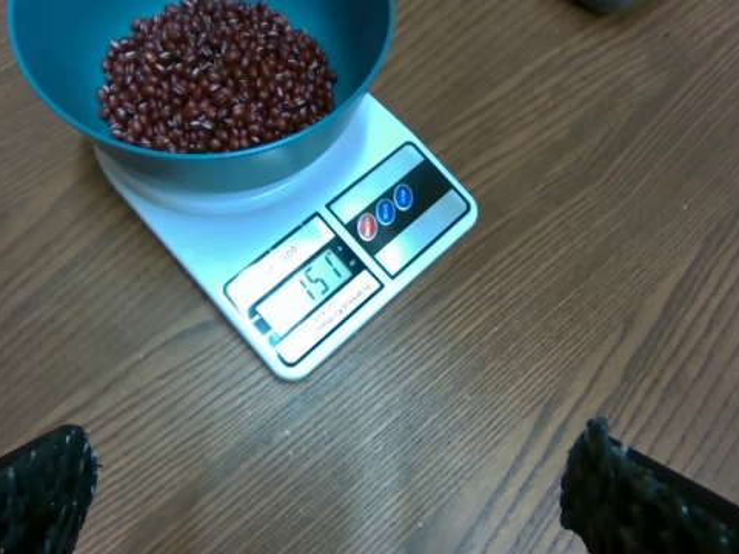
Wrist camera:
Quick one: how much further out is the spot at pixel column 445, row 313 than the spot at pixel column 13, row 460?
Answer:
Subtracting the depth of the spot at pixel column 13, row 460 from that of the spot at pixel column 445, row 313 gives 216mm.
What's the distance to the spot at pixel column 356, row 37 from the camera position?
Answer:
The distance between the lens and the spot at pixel column 356, row 37 is 266mm.
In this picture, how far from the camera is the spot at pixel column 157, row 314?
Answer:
The spot at pixel column 157, row 314 sits 267mm from the camera.
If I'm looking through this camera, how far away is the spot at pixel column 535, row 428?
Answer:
Measured from the camera, the spot at pixel column 535, row 428 is 272mm away.
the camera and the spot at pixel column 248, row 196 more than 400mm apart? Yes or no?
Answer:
No.
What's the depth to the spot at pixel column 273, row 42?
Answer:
The estimated depth of the spot at pixel column 273, row 42 from the camera is 272mm.
